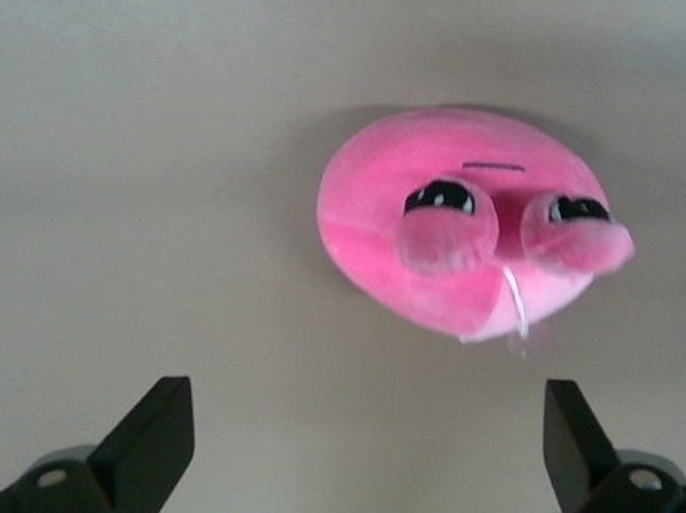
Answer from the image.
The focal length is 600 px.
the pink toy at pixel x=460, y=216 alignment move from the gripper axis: 4 centimetres to the right, then 4 centimetres up
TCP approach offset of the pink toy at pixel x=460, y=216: 12 centimetres
